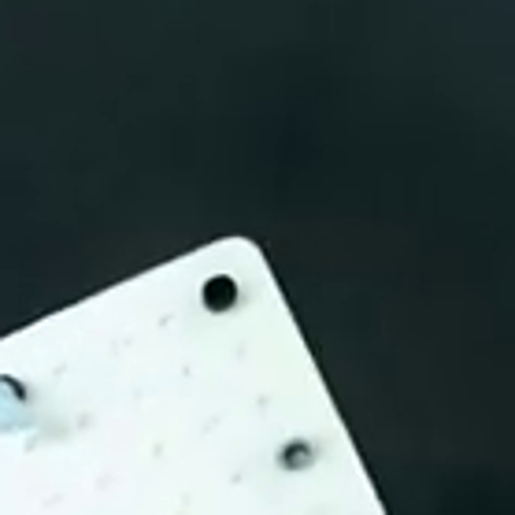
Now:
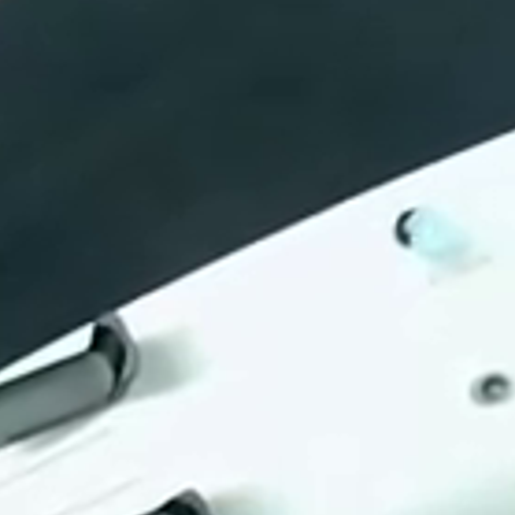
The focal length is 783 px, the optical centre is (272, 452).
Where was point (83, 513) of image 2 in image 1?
out of view
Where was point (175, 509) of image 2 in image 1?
out of view
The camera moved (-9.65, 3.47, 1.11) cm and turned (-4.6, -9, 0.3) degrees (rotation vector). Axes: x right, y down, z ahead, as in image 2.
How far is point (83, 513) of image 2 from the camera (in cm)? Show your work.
Same point in image 1: out of view, so can't triangulate
Estimated depth ≈ 27.1 cm
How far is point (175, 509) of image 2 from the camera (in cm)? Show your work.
Same point in image 1: out of view, so can't triangulate
Estimated depth ≈ 24.3 cm
